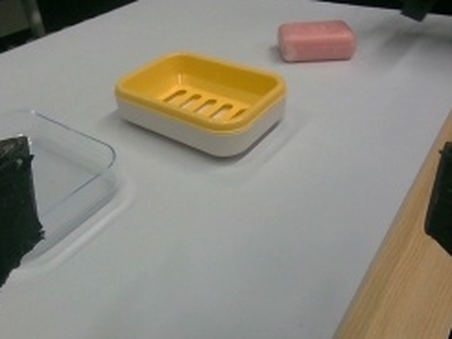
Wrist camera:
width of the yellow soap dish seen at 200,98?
13.8 cm
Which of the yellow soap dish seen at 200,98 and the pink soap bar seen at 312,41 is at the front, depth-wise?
The yellow soap dish
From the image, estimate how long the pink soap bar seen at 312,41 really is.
7.8 cm
